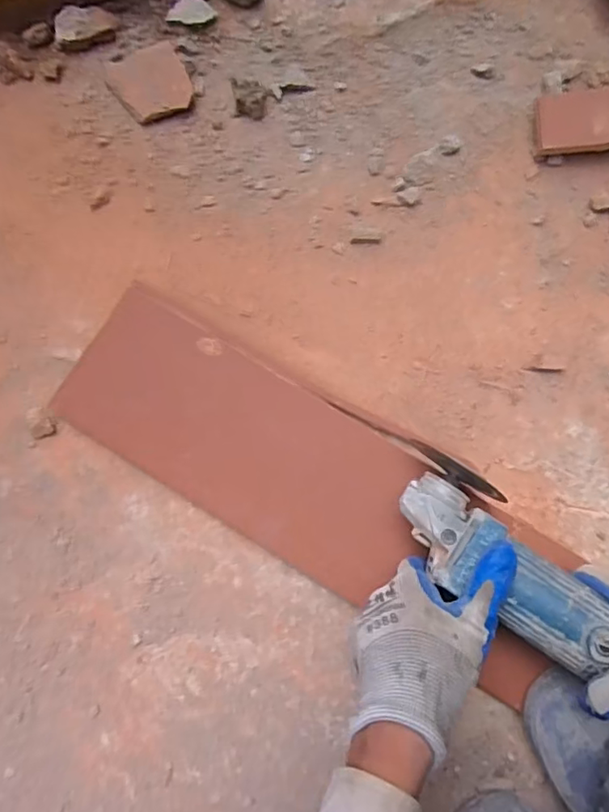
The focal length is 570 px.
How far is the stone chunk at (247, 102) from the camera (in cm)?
55.5
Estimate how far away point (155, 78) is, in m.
0.563
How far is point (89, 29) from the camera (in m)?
0.572
